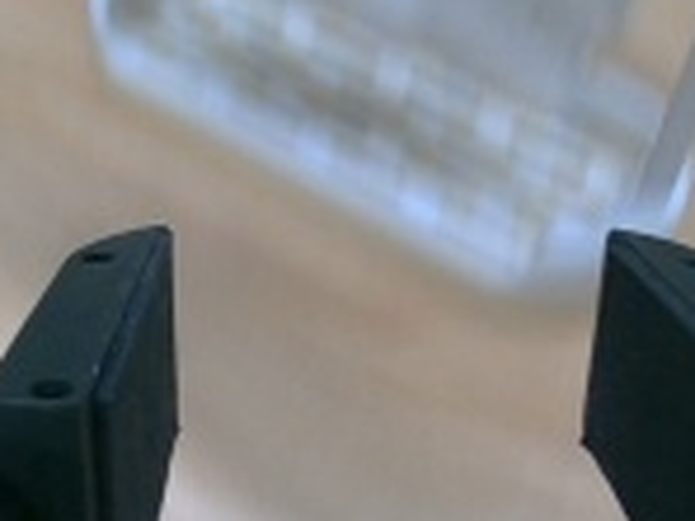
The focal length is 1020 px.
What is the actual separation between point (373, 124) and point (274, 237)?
4.0cm

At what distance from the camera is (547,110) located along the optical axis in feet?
0.874

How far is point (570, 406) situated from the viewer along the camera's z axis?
8.80 inches

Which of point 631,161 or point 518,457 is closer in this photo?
point 518,457

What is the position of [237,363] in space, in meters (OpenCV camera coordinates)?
(-0.024, 0.023, 0.224)

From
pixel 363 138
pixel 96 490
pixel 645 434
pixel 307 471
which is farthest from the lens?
pixel 363 138

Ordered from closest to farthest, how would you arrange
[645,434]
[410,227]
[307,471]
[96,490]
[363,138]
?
[96,490]
[645,434]
[307,471]
[410,227]
[363,138]

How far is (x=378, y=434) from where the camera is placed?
0.704ft

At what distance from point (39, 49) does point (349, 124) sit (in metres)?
0.099

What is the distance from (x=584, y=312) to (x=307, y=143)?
7.9 cm

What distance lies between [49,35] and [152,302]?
0.229m

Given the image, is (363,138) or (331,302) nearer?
(331,302)

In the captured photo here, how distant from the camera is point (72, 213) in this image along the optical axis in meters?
0.251

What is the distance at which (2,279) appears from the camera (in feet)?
0.772

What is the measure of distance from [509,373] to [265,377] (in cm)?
5.4

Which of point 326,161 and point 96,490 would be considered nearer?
point 96,490

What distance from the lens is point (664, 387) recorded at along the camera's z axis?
9.2 cm

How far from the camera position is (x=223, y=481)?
0.670 feet

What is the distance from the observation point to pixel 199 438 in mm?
210

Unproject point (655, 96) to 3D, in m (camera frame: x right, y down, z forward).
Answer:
(0.089, -0.048, 0.300)

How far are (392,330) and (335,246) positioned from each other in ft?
0.093

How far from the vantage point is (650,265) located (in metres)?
0.098

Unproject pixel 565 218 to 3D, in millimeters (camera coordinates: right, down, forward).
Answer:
(52, -10, 245)
